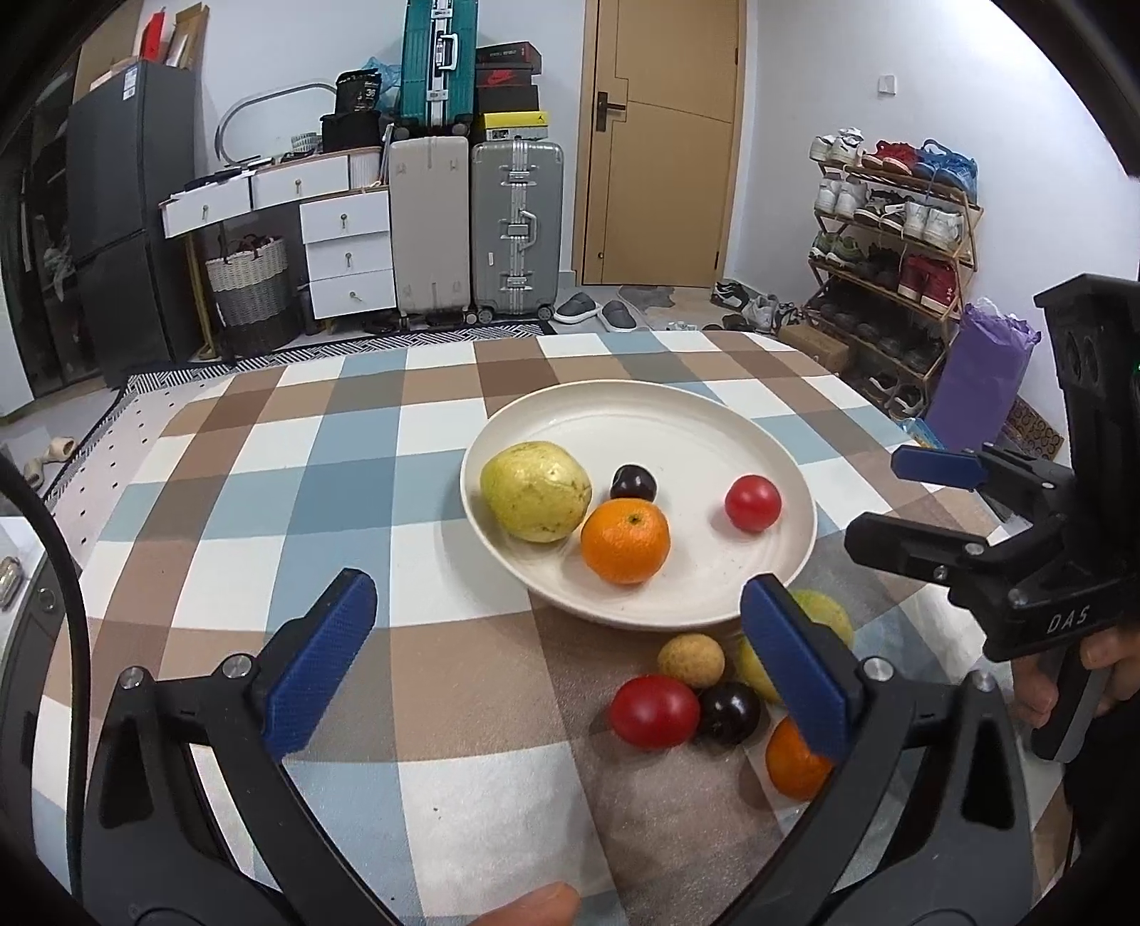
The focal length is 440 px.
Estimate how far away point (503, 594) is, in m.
0.197
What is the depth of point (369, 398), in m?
0.336
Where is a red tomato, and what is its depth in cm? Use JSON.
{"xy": [752, 503], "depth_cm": 21.6}
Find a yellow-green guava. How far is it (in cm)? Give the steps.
Location: (536, 491)
Opposite edges: (511, 447), (565, 539)
Size in the image = sqrt((565 - 511)^2 + (539 - 447)^2) = 107 px
True size ≈ 5.0 cm
Depth = focal length * true size / size in the image = 440 * 5.0 / 107 = 20.6 cm
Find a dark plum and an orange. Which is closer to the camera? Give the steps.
Dark plum: at (633, 481), depth ≈ 22.9 cm
Orange: at (625, 540), depth ≈ 18.2 cm
Comparison: 18.2 < 22.9
Closer: orange
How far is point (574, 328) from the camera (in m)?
1.689
